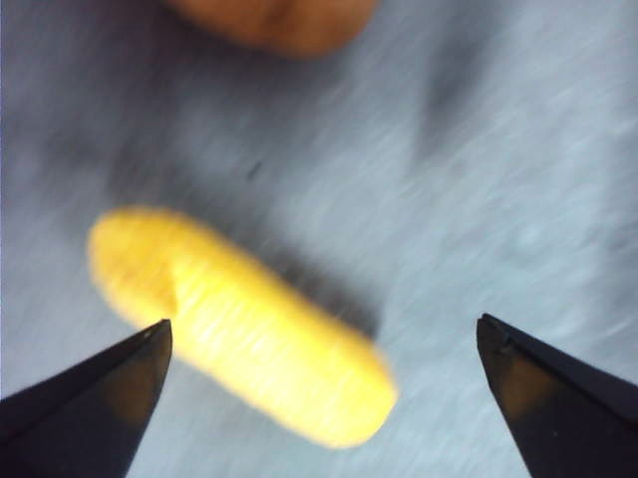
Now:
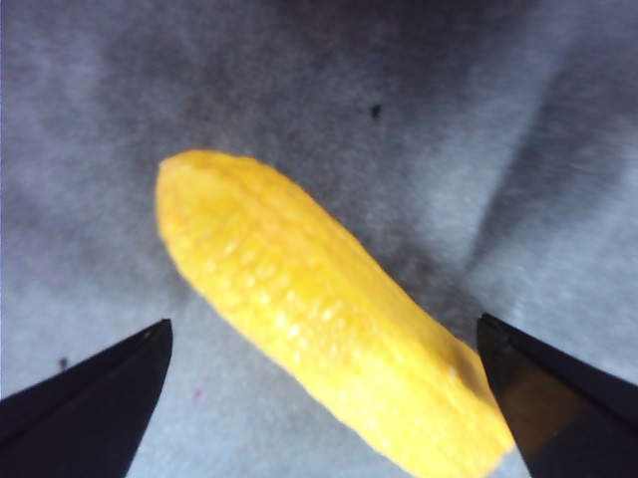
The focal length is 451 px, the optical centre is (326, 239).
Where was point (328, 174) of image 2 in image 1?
[224, 219]
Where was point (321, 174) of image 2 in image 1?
[219, 219]
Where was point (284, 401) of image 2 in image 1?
[216, 408]
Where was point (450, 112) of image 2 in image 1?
[307, 164]
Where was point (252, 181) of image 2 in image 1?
[162, 231]
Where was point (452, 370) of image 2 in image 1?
[331, 349]
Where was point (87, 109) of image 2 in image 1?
[26, 193]
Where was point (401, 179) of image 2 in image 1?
[281, 216]
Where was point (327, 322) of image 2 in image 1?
[231, 324]
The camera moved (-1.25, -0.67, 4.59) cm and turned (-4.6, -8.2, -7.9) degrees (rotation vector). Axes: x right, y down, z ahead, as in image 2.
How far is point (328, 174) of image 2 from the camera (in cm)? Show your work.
In image 1: (224, 219)
Lens distortion: small
With the camera's turn undone = (224, 219) rotated by (4.6, 8.2, 7.9) degrees = (296, 174)
Shift in x = 296 - 328 = -32 px
Pixels from centre = 296 - 326 = -30 px
Depth = (focal length * move right - pixels from centre * move ahead) / shift = (451 * (-1.25) - (-30) * 4.59) / (-32) = (-563.75 - (-137.7)) / (-32) = -426.05 / (-32) = 13.3 cm
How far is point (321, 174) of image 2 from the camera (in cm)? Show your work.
In image 1: (219, 219)
Lens distortion: small
With the camera's turn undone = (219, 219) rotated by (4.6, 8.2, 7.9) degrees = (291, 173)
Shift in x = 291 - 321 = -30 px
Pixels from centre = 291 - 326 = -35 px
Depth = (focal length * move right - pixels from centre * move ahead) / shift = (451 * (-1.25) - (-35) * 4.59) / (-30) = (-563.75 - (-160.65)) / (-30) = -403.1 / (-30) = 13.4 cm
